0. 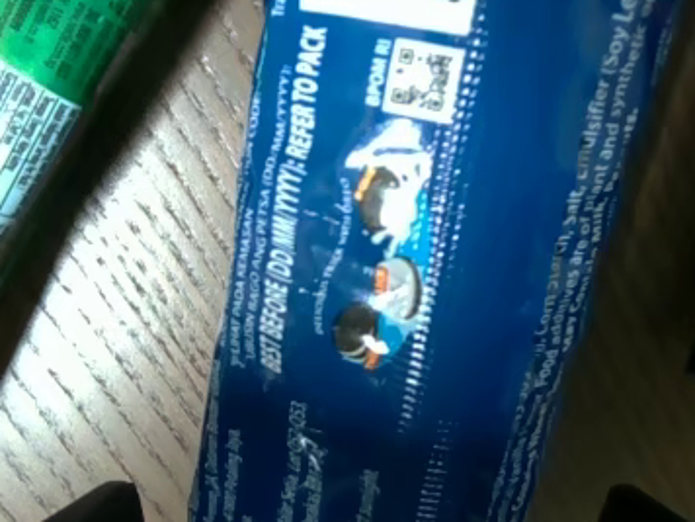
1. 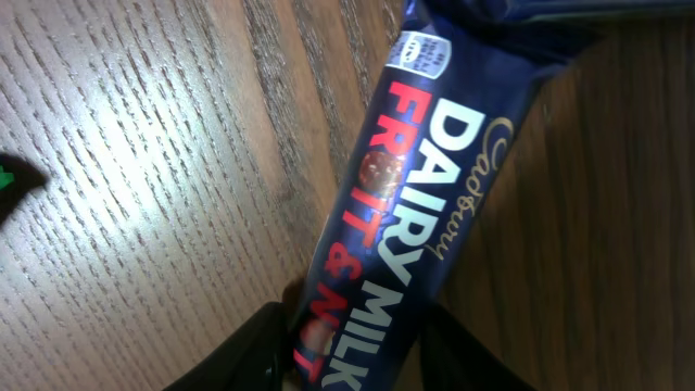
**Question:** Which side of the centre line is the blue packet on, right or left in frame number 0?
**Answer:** right

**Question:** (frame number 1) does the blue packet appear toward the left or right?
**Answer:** right

